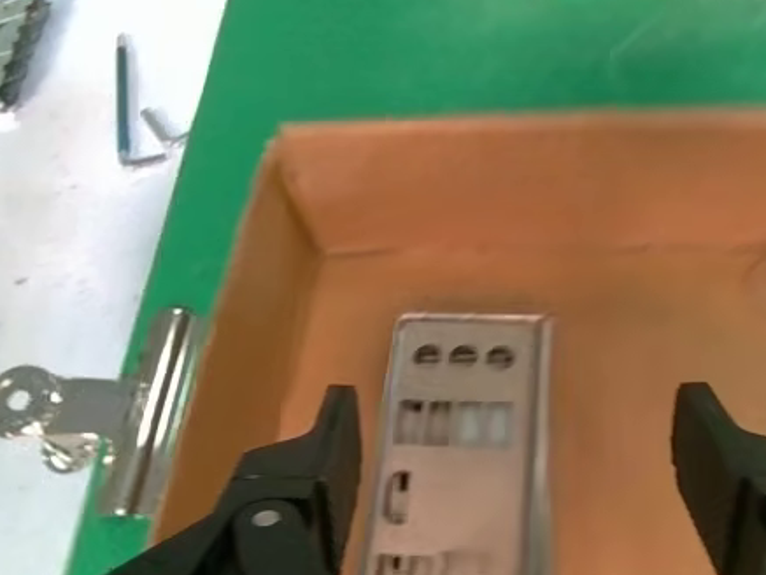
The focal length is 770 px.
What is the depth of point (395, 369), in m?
0.232
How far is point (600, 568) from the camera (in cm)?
20.8
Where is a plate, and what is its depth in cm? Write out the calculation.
Location: (467, 481)
Opposite edges: (366, 530), (548, 532)
Size in pixels = √((548 − 366)² + (532 − 530)²) = 182 px
True size ≈ 5.0 cm
Depth = focal length × true size / size in pixels = 770 × 5.0 / 182 = 21.2 cm
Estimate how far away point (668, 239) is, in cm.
25.4
